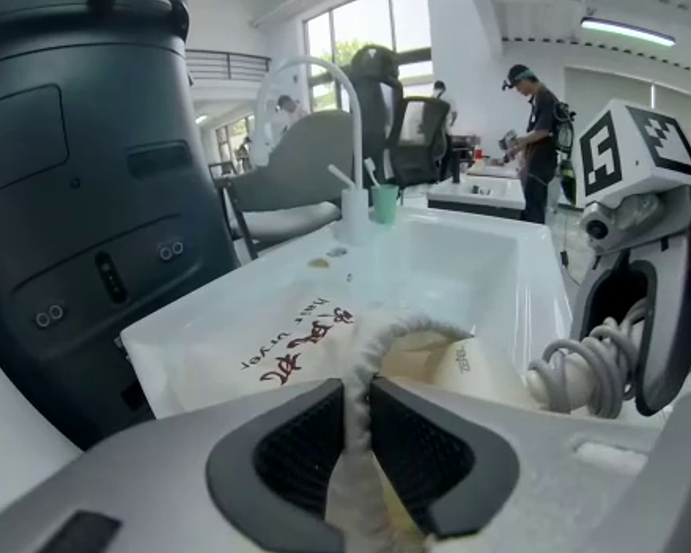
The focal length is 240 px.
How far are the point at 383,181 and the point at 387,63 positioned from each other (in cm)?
62.3

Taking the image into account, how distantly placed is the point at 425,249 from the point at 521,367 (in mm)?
411

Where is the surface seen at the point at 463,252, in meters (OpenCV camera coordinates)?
(0.286, -0.055, 0.536)

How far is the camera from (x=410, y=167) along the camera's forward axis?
1515 mm

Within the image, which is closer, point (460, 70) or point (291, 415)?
point (291, 415)

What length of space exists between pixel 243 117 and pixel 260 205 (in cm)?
644.9

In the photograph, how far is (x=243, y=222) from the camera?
0.732m

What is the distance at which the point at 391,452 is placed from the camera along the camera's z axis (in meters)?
0.091

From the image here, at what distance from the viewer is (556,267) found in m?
0.322

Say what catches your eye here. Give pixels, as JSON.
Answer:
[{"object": "bag", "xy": [312, 342]}, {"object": "coiled grey cord", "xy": [583, 371]}, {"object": "dark grey bin", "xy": [44, 153]}]

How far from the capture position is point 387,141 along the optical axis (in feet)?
3.843

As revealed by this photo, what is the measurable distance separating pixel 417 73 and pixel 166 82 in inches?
216.19

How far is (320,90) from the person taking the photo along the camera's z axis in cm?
463.5

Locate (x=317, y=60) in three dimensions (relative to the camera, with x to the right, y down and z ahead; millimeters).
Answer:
(-51, -347, 297)

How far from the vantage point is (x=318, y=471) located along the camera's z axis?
0.283 ft

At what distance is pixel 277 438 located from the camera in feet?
0.222

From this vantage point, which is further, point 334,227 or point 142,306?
point 334,227

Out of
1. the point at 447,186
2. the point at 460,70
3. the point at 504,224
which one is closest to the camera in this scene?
the point at 504,224
